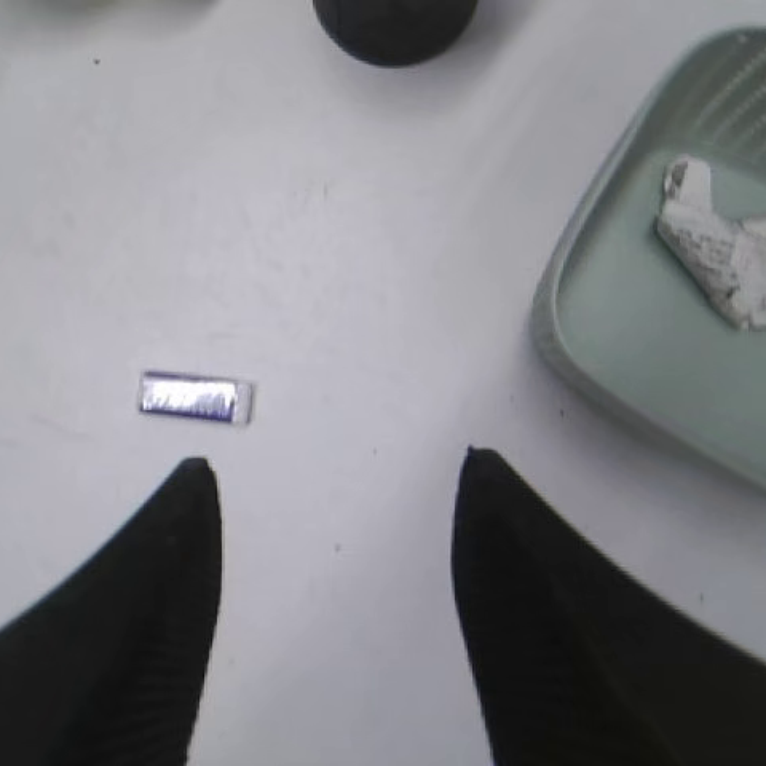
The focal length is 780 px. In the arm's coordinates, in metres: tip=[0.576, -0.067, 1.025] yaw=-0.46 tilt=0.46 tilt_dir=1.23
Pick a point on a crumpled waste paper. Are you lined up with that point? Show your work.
Crumpled waste paper: at (736, 249)
Where the gripper would land: (361, 425)
Gap right in the image: about 0.160 m
Gap up in the image: about 0.076 m
Image right, in the arm's axes = (cos(yaw), sin(yaw)) = (cos(-0.46), sin(-0.46)) = (0.896, -0.444)
Image up, in the arm's axes = (-sin(yaw), cos(yaw)) = (0.444, 0.896)
Move = gap right * image right + gap up * image up = 0.160 * (0.896, -0.444) + 0.076 * (0.444, 0.896) = (0.177, -0.003) m
Target = tip + move = (0.576, -0.067) + (0.177, -0.003) = (0.753, -0.070) m
Length of the move = sqrt(0.177^2 + (-0.003)^2) = 0.177 m
Lined up (within 0.02 m)? 0.177 >= 0.02, so no
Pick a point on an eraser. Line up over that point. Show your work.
Eraser: at (198, 398)
Where the gripper would land: (361, 425)
Gap right in the image: about -0.076 m
Gap up in the image: about 0.013 m
Image right, in the arm's axes = (cos(yaw), sin(yaw)) = (cos(-0.46), sin(-0.46)) = (0.896, -0.444)
Image up, in the arm's axes = (-sin(yaw), cos(yaw)) = (0.444, 0.896)
Move = gap right * image right + gap up * image up = -0.076 * (0.896, -0.444) + 0.013 * (0.444, 0.896) = (-0.062, 0.045) m
Target = tip + move = (0.576, -0.067) + (-0.062, 0.045) = (0.514, -0.022) m
Length of the move = sqrt((-0.062)^2 + 0.045^2) = 0.077 m
Lined up before the move (within 0.02 m)? 0.077 >= 0.02, so no
